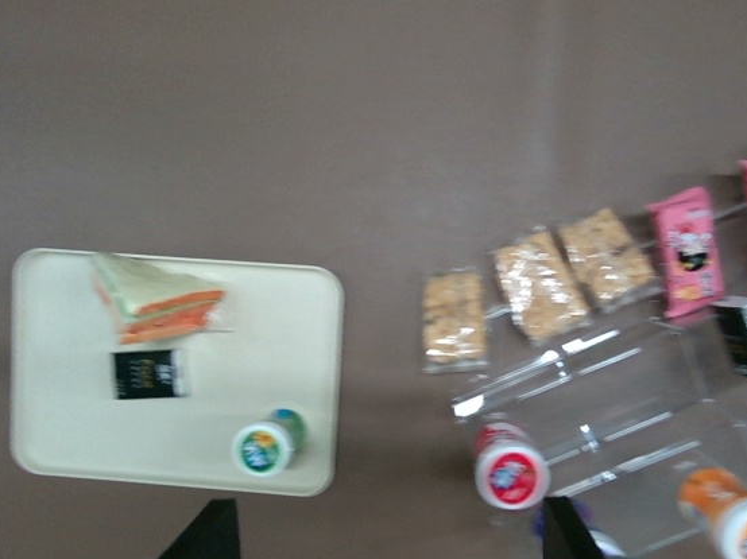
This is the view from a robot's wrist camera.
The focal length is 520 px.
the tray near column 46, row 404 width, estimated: 26.6 centimeters.
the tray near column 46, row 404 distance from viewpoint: 61.0 centimeters.
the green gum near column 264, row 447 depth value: 52.2 centimeters.
